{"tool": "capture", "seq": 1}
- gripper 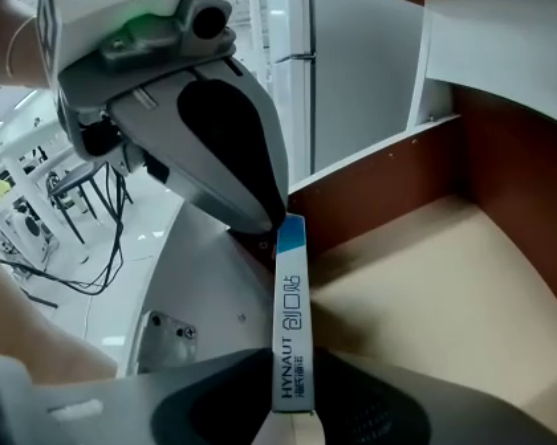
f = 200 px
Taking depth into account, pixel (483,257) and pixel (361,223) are 14.2 cm apart.
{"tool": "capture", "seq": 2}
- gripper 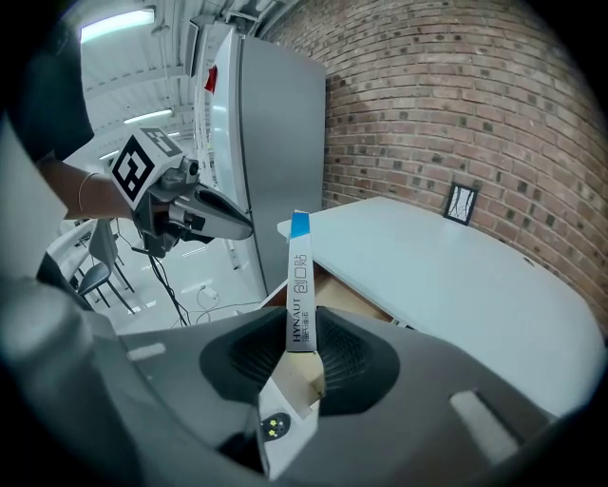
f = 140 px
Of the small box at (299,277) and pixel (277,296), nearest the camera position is the small box at (299,277).
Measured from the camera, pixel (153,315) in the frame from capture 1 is 9.4 cm away.
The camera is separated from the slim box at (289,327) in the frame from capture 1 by 10.3 cm.
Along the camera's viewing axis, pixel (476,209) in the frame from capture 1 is 17.3 cm out.
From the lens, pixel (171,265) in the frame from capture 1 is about 13.3 cm away.
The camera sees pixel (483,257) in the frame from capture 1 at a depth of 13.9 cm.
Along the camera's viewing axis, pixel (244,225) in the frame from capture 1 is 11.6 cm out.
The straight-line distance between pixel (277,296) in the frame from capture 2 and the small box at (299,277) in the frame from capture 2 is 34.2 cm.
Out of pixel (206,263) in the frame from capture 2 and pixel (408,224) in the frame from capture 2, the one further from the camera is pixel (206,263) in the frame from capture 2.
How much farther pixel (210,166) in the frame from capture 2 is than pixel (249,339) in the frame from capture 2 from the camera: 75.3 cm.
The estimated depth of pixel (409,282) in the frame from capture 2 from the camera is 19.1 cm.
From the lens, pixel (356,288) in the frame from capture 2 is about 20.2 cm away.
